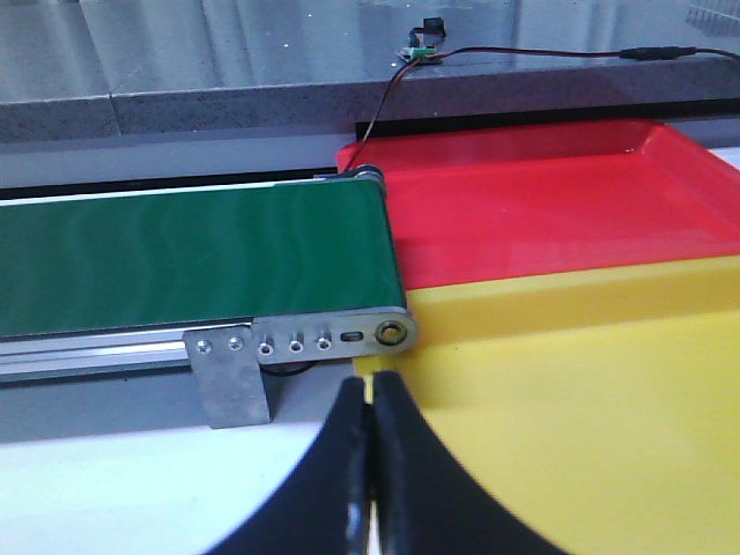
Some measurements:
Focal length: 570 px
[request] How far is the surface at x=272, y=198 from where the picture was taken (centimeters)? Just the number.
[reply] 38.9
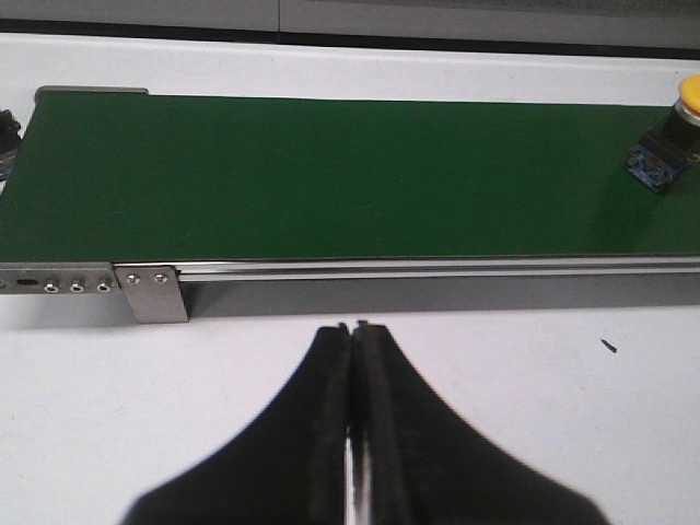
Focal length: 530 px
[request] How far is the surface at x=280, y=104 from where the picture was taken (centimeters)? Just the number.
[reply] 40.5
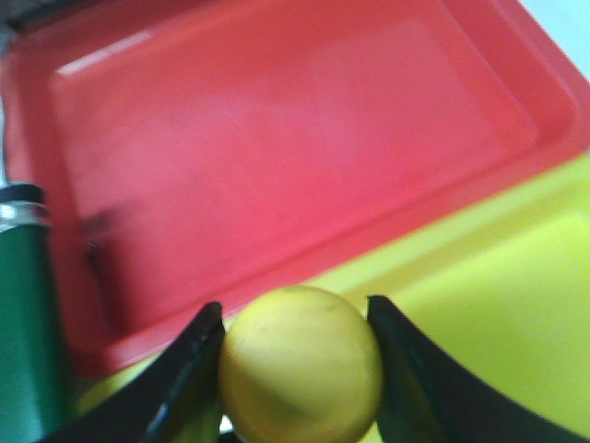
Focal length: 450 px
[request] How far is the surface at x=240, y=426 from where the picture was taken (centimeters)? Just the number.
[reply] 9.2
